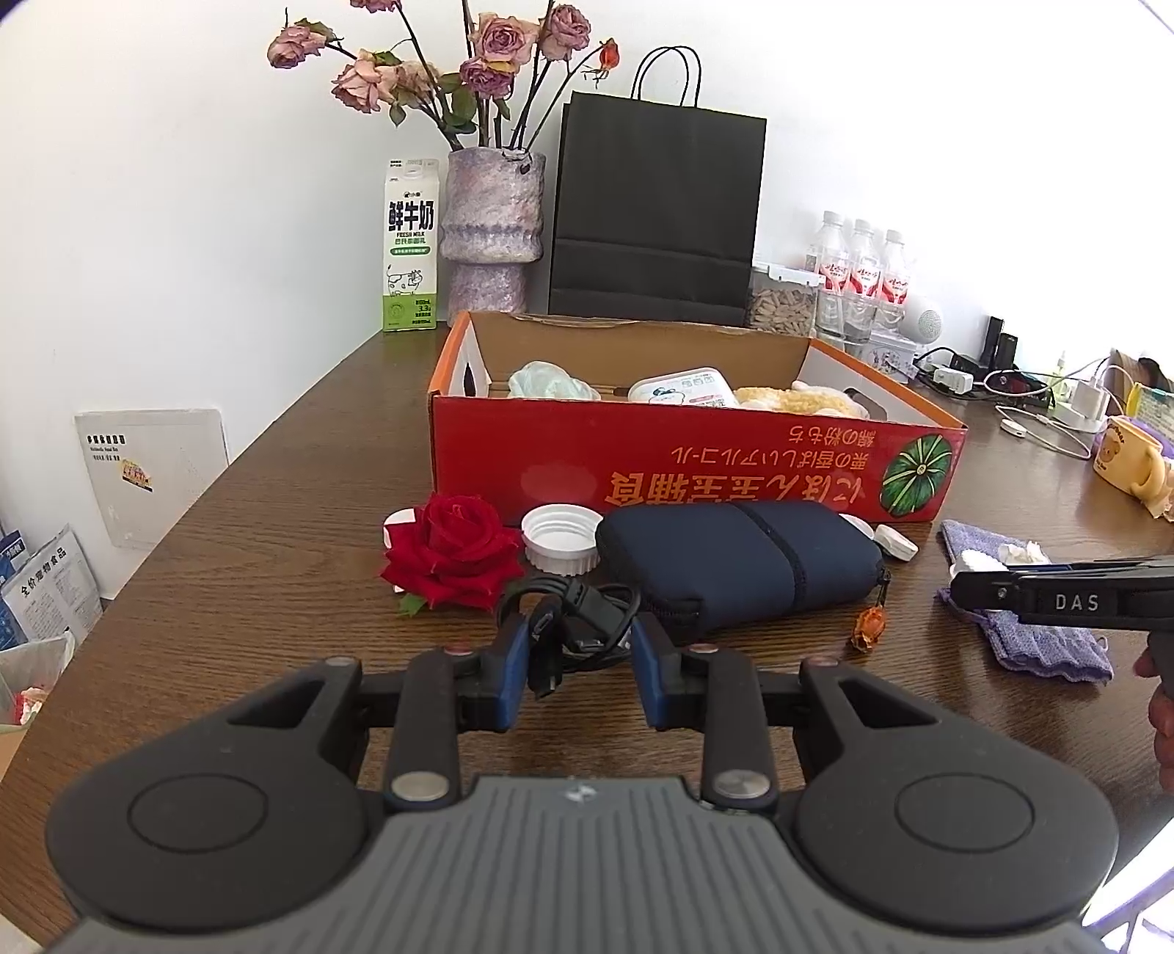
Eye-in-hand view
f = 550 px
Starting at the purple cloth near (1041, 650) in the picture, would you move down or up to reach the plush toy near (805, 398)?
1: up
2: down
1
Which horizontal direction does the purple cloth near (1041, 650) take toward the plush toy in this image, right or left?
1: right
2: left
2
If the red rose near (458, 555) stays put, which way does the purple cloth near (1041, 650) go to reach it, right or left?
1: right
2: left
2
